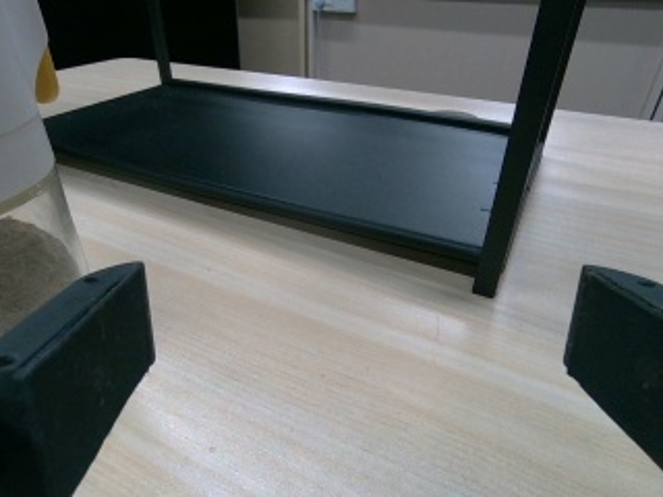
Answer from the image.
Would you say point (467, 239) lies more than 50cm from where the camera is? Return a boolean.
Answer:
false
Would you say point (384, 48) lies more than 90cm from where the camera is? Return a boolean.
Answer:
true
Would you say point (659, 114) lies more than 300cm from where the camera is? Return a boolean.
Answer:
false
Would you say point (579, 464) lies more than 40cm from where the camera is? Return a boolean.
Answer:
false
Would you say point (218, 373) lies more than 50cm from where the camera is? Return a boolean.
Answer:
false
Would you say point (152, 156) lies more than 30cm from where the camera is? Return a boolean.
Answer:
true
